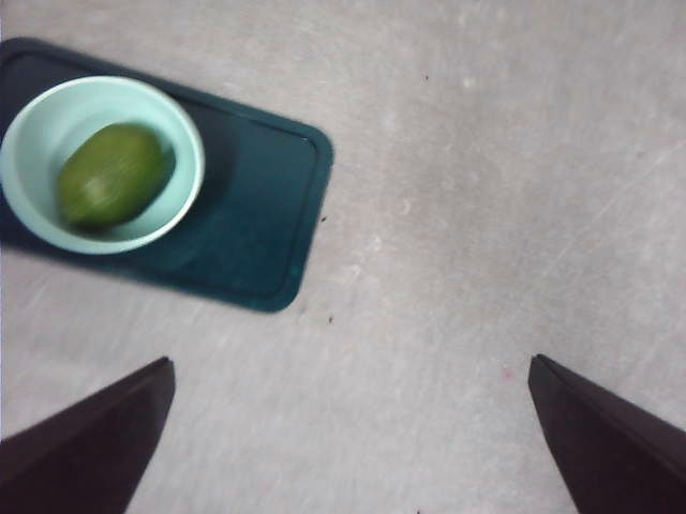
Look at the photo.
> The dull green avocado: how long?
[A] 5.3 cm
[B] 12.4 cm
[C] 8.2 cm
[C]
